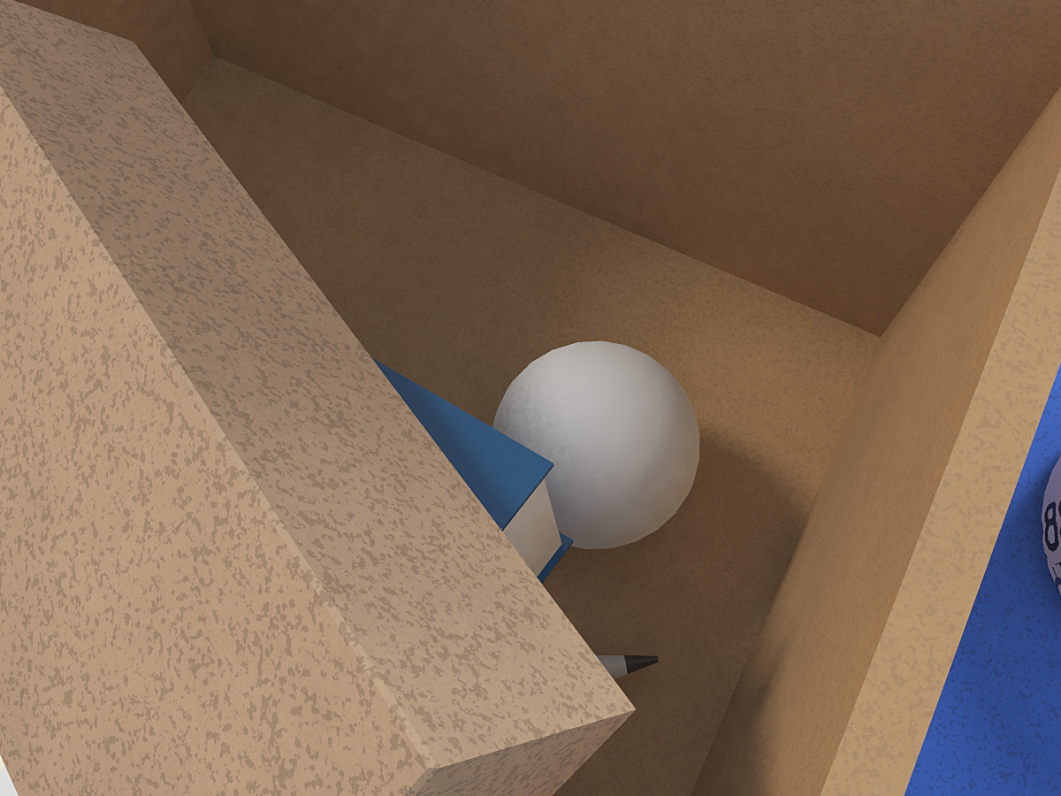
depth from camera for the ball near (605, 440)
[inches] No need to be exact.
12 in
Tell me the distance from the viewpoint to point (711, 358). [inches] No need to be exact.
15 in
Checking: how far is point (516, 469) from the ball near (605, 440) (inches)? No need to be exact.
3 in
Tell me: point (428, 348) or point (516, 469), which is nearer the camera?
Point (516, 469)
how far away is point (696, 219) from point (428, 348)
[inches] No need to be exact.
4 in
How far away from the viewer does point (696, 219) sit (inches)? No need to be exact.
14 in
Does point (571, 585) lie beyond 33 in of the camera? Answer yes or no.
No
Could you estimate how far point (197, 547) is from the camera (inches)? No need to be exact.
7 in
